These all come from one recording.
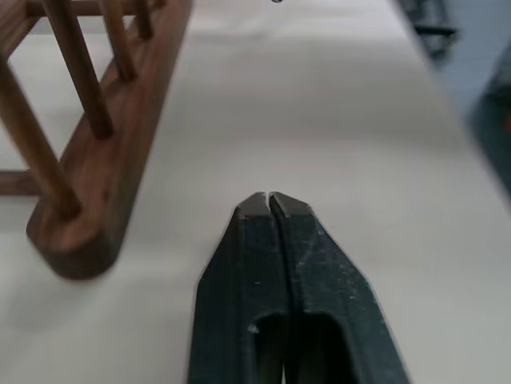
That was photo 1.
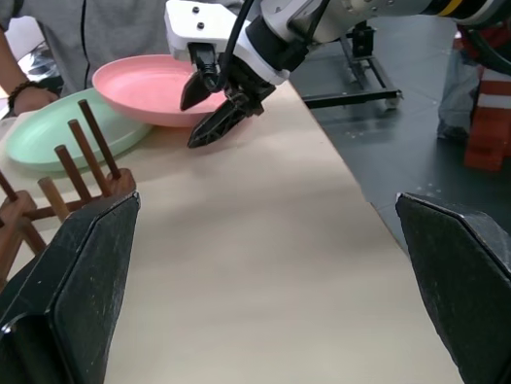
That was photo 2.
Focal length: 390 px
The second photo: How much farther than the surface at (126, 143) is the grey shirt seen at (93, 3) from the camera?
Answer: by 36.7 centimeters
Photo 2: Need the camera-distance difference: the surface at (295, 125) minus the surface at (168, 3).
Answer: Around 10.2 centimeters deeper.
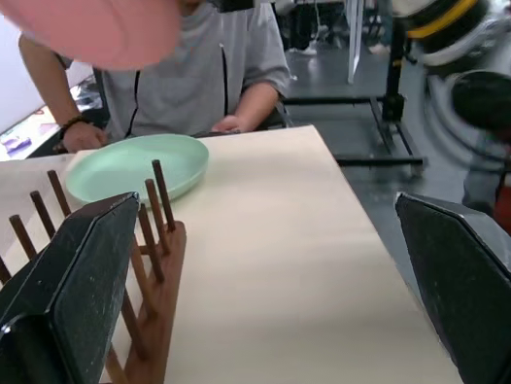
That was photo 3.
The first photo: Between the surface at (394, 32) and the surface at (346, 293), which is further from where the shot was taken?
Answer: The surface at (394, 32) is more distant.
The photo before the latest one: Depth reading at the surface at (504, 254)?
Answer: It's roughly 6.9 centimeters from the lens.
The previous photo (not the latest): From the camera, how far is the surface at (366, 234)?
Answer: Roughly 28.4 centimeters.
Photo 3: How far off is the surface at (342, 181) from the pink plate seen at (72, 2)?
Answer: Roughly 34.9 centimeters in a straight line.
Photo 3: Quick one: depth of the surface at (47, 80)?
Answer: Roughly 93.1 centimeters from the viewpoint.
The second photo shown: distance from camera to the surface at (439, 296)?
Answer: Roughly 8.5 centimeters.
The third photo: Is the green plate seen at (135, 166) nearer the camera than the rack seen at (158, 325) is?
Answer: no
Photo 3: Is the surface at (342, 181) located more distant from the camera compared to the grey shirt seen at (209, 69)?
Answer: no
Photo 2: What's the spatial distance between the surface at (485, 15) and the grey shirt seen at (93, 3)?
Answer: Estimated: 76.3 centimeters.
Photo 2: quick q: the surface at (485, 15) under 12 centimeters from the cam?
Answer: no
